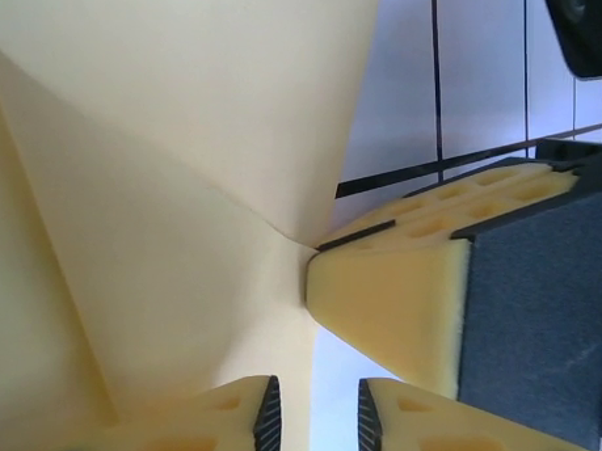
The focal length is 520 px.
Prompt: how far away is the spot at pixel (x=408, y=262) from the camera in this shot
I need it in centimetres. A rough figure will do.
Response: around 10 centimetres

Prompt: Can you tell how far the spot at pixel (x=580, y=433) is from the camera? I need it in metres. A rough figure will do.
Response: around 0.11 metres

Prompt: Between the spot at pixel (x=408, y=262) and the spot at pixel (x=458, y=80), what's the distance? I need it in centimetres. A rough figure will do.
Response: around 12 centimetres

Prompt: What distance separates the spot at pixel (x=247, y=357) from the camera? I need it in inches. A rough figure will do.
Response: around 5 inches

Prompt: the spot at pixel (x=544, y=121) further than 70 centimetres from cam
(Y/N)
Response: N

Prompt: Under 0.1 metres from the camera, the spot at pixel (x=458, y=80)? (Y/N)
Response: N

